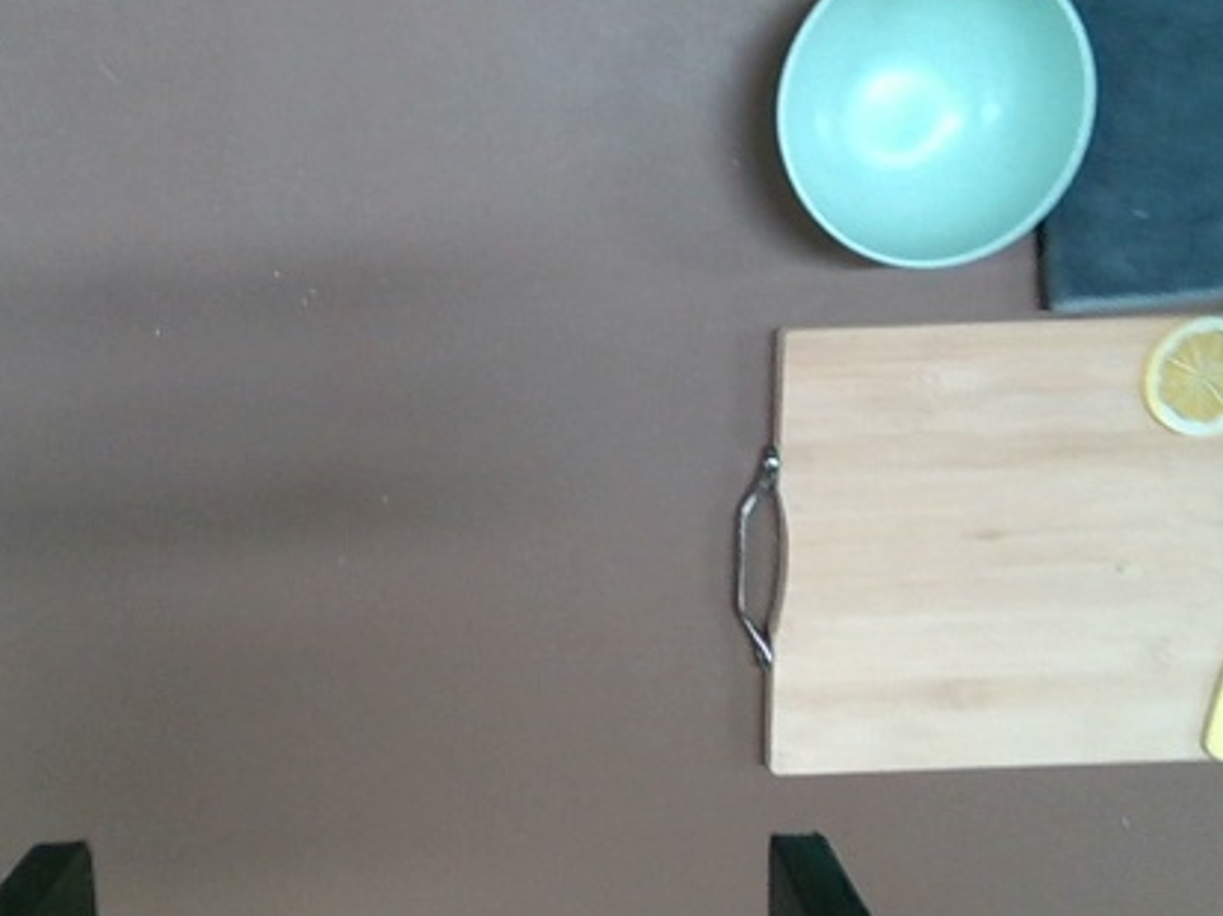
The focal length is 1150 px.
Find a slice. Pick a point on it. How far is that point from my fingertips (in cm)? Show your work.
Where the fingertips would meet: at (436, 855), depth ≈ 16.4 cm
Slice: at (1203, 382), depth ≈ 54.5 cm
Ahead = object depth - fingertip depth = 54.5 - 16.4 = 38.1 cm
Right of the fingertips ≈ 34.3 cm
Down from the fingertips ≈ -8.7 cm
Distance = sqrt(ahead^2 + right^2 + down^2) = sqrt(38.1^2 + 34.3^2 + (-8.7)^2) = 52.0 cm
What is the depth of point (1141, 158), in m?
0.528
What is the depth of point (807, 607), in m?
0.575
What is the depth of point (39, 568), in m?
0.578
